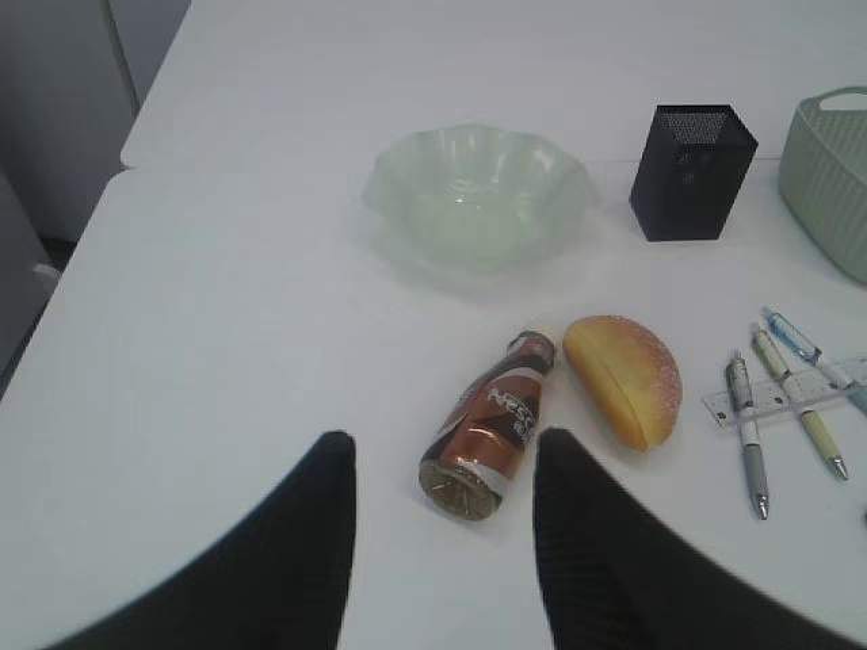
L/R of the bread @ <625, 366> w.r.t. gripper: right
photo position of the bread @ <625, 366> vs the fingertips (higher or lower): higher
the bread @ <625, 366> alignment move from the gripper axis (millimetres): 129 to the right / 136 down
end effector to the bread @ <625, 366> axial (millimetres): 320
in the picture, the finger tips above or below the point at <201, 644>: above
